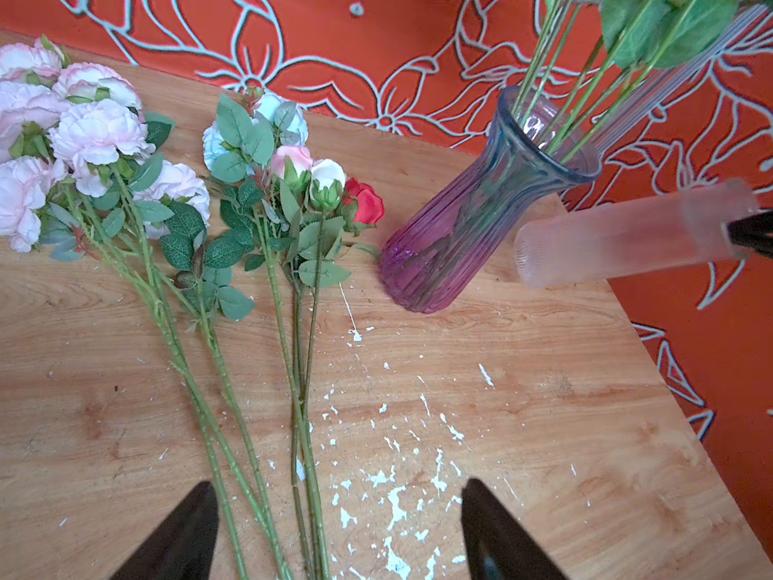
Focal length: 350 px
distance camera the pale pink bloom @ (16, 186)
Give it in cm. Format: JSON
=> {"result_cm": 26.7}
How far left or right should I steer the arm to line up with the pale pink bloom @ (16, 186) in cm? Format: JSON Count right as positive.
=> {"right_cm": -24.3}
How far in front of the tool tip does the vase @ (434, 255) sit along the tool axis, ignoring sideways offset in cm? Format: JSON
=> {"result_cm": 28.4}
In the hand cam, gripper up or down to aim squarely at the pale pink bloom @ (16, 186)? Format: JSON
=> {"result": "up"}
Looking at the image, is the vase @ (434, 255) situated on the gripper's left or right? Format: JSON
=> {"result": "right"}
